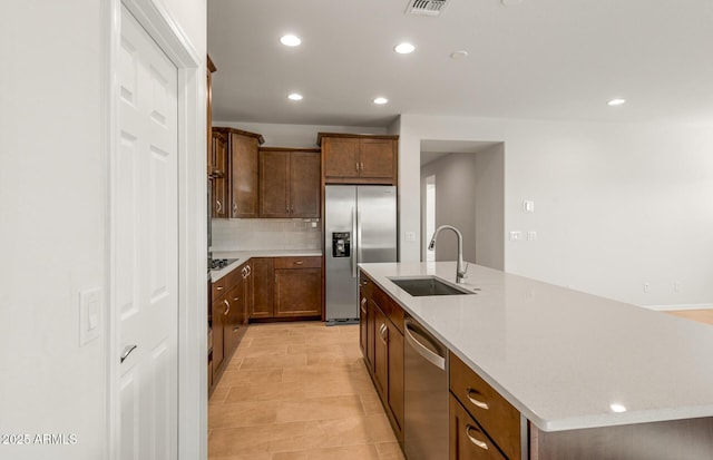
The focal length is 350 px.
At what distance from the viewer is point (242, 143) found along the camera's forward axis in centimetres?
433

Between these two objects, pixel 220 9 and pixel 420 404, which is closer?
pixel 420 404

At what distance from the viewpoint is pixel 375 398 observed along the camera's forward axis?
2.54 m

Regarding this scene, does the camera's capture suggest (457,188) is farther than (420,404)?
Yes

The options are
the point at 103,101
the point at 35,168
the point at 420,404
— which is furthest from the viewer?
the point at 420,404

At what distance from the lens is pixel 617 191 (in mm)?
5020

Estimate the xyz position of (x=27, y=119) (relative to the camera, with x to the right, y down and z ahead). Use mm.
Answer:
(-567, -190, 602)

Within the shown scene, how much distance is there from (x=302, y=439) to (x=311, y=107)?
354 cm

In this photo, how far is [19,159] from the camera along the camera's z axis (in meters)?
0.59

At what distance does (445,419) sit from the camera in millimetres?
1243

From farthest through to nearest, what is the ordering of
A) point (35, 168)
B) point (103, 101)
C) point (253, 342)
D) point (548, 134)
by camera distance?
1. point (548, 134)
2. point (253, 342)
3. point (103, 101)
4. point (35, 168)

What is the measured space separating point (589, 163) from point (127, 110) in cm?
559

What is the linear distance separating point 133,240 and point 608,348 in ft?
5.25

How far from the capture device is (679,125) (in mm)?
5078

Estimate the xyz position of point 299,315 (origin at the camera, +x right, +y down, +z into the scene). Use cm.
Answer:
(-74, 111, 452)

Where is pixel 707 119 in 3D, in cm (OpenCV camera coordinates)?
(487, -153, 484)

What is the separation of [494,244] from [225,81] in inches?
158

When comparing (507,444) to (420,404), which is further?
(420,404)

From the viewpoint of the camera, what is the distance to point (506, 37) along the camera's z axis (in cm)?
266

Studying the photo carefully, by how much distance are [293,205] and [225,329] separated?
214cm

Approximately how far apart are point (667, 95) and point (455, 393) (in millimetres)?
4621

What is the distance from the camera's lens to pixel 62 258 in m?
0.69

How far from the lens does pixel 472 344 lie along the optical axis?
1140 millimetres
